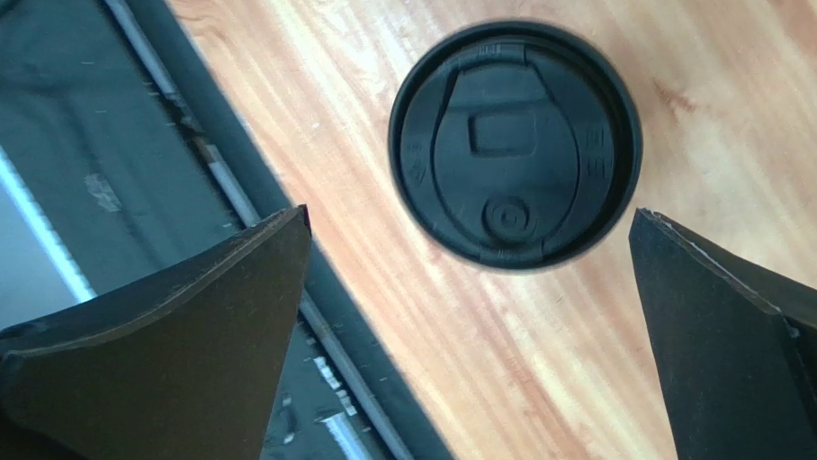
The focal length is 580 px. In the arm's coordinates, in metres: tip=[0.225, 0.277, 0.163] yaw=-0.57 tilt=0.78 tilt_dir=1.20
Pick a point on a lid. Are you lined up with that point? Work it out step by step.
Lid: at (516, 145)
Where the gripper would land, going straight down: (495, 194)
Error right in the image ≈ 0.007 m
Error up in the image ≈ 0.017 m
Image right, in the arm's axes = (cos(yaw), sin(yaw)) = (cos(-0.57), sin(-0.57)) = (0.842, -0.540)
Image up, in the arm's axes = (-sin(yaw), cos(yaw)) = (0.540, 0.842)
Move = error right · image right + error up · image up = 0.007 · (0.842, -0.540) + 0.017 · (0.540, 0.842) = (0.015, 0.011) m
Goal = tip + move = (0.225, 0.277) + (0.015, 0.011) = (0.240, 0.288) m
Length of the move = √(0.015² + 0.011²) = 0.019 m
Lined up (within 0.02 m)? 0.019 < 0.02, so yes
